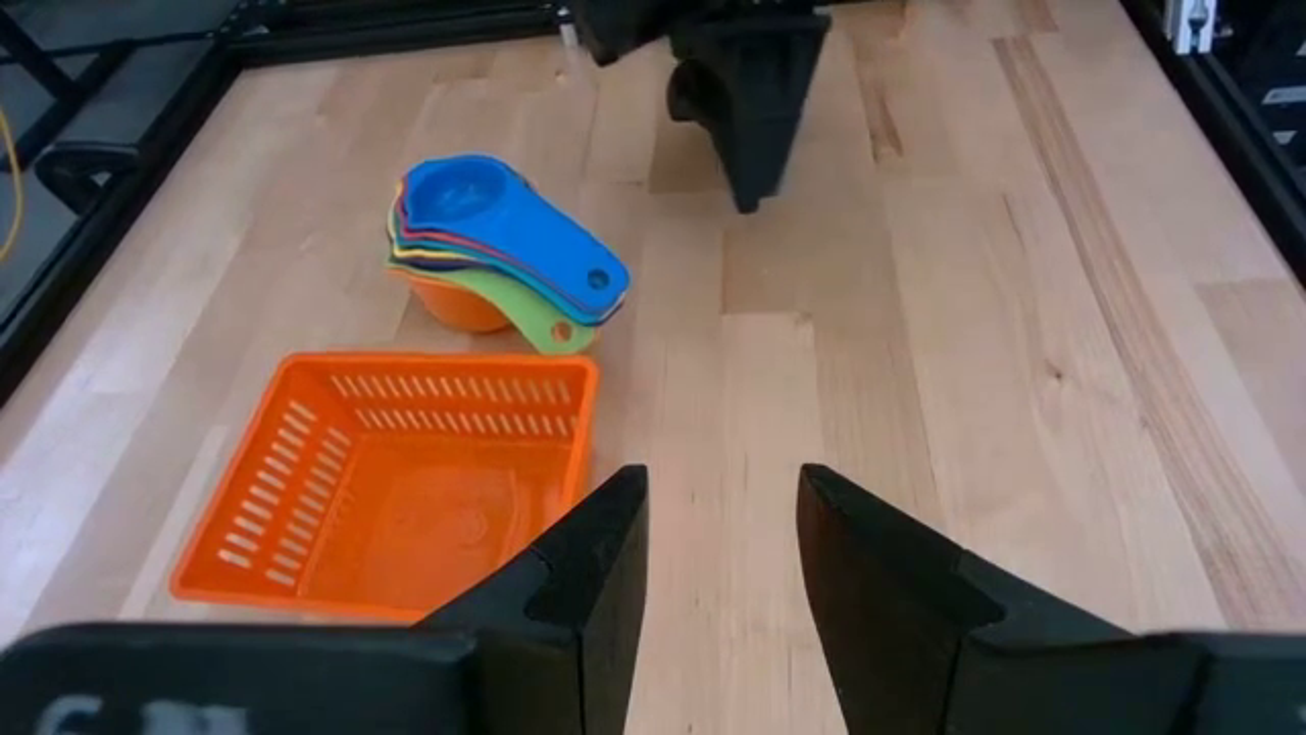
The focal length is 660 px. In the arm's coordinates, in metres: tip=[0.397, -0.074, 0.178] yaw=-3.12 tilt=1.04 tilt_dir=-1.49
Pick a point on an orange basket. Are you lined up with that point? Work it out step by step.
Orange basket: at (411, 466)
Going straight down, the gripper lands at: (738, 724)
Error right in the picture ≈ -0.153 m
Error up in the picture ≈ 0.118 m
Picture right, in the arm's axes = (cos(yaw), sin(yaw)) = (cos(-3.12), sin(-3.12)) = (-1.000, -0.022)
Picture up, in the arm's axes = (-sin(yaw), cos(yaw)) = (0.022, -1.000)
Move = error right × picture right + error up × picture up = -0.153 × (-1.000, -0.022) + 0.118 × (0.022, -1.000) = (0.156, -0.115) m
New position = tip + move = (0.397, -0.074) + (0.156, -0.115) = (0.553, -0.189) m
Length of the move = √(0.156² + (-0.115)²) = 0.194 m
Lined up (within 0.02 m)? 0.194 ≥ 0.02, so no
